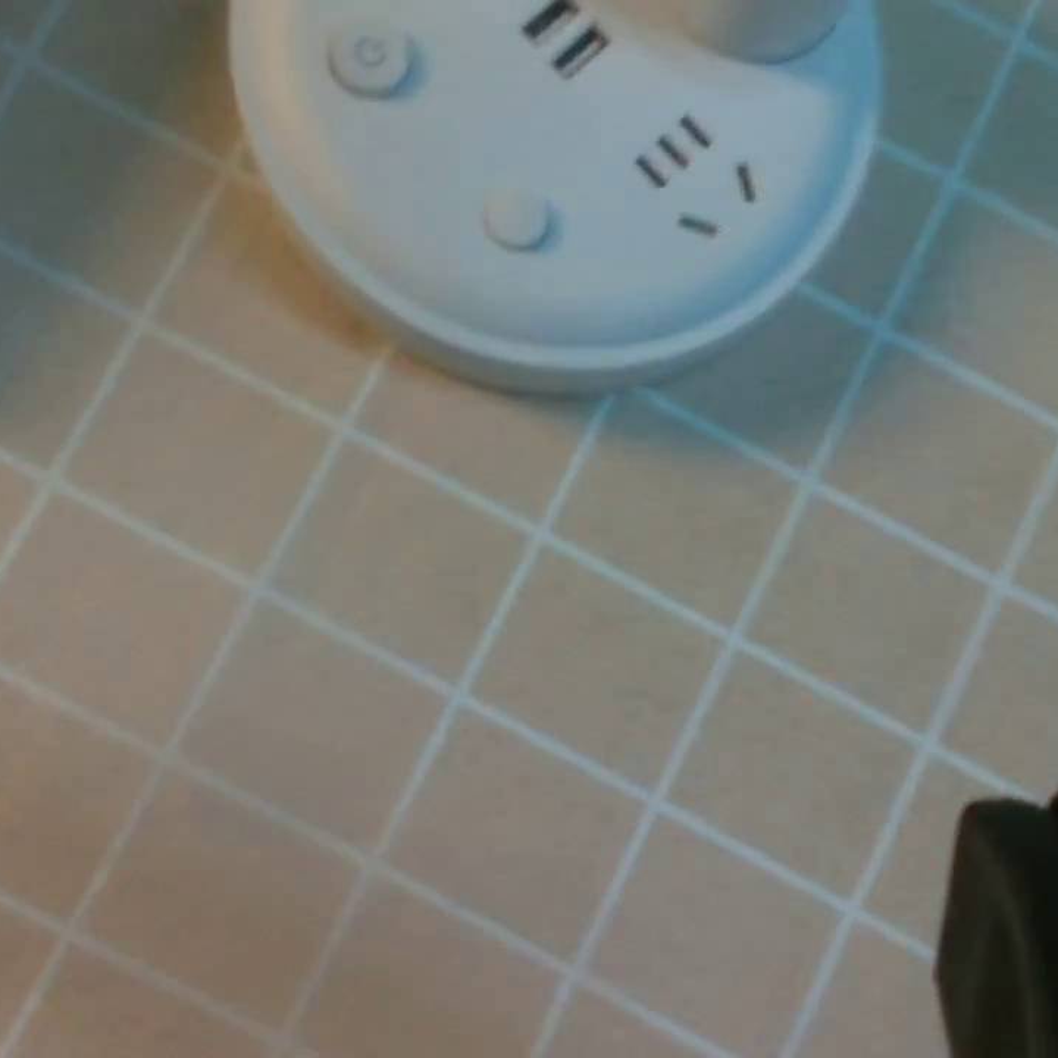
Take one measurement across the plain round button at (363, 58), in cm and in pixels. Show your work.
Actual span ≈ 1.6 cm
Edges: (329, 58), (410, 58)
Span in the image = 410 - 329 = 81 px
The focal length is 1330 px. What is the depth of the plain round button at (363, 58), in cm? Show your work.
Depth = focal length * actual span / span in the image = 1330 * 1.6 / 81 = 26.3 cm
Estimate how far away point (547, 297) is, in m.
0.262
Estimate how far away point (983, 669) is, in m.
0.295
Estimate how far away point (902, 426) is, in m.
0.299
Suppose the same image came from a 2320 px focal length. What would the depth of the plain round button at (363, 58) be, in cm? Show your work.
Depth = focal length * actual span / span in the image = 2320 * 1.6 / 81 = 45.8 cm
